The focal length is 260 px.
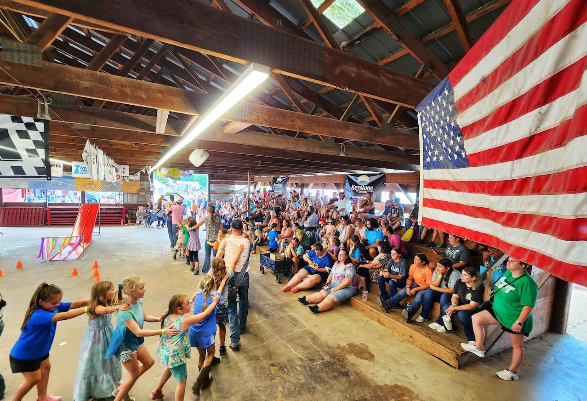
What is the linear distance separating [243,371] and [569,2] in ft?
14.8

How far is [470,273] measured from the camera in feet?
13.7

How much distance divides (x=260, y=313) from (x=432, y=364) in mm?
3086

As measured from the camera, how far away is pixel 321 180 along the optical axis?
16687mm

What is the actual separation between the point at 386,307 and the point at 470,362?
1462mm

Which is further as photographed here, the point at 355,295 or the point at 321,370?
the point at 355,295

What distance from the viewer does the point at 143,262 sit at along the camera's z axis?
854 centimetres

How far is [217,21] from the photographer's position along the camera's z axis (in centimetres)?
238

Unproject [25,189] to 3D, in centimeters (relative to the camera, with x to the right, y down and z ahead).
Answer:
(-1709, -65, 1617)

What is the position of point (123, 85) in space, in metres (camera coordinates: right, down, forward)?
(-2.37, -1.60, 3.59)

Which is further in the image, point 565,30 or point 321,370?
point 321,370

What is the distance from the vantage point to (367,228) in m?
7.28

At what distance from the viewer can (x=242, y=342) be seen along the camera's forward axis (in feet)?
13.8

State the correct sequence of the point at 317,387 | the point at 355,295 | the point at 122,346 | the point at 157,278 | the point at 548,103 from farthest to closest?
the point at 157,278, the point at 355,295, the point at 317,387, the point at 122,346, the point at 548,103

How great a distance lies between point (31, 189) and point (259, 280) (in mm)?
18337

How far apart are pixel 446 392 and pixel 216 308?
3218 millimetres

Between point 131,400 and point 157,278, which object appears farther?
point 157,278

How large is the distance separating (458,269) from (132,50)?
9056 mm

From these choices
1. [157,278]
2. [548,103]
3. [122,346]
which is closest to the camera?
[548,103]

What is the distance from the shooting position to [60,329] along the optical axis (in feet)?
14.2

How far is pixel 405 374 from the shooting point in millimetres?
3616

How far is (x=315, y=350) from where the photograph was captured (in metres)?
4.04

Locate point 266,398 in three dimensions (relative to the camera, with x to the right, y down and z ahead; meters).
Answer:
(-0.33, 2.39, 3.07)
